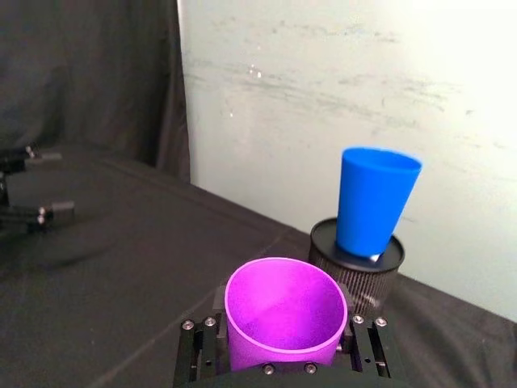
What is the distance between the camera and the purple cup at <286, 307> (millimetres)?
Somewhere near 168 millimetres.
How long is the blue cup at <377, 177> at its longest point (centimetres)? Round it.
Best guess, 9 centimetres.
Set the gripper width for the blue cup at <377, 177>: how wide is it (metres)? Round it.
Something like 0.05 metres.
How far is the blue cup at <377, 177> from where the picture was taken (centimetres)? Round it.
Its depth is about 24 centimetres.
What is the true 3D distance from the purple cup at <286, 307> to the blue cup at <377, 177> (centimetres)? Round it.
I'd say 12 centimetres.
